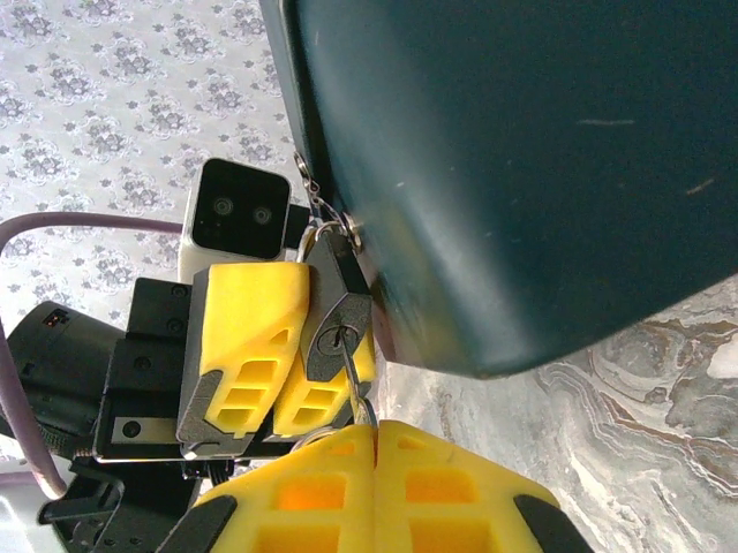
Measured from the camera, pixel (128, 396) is 167 mm away.
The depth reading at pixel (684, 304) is 174 mm.
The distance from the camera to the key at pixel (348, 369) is 123 mm.
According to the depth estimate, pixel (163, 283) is 181 mm from the camera.
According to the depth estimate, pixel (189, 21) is 640 mm from the camera.
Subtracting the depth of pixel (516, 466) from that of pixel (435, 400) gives 116 mm.
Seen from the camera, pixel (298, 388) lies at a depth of 141 mm.
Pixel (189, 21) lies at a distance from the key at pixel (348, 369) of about 697 mm.
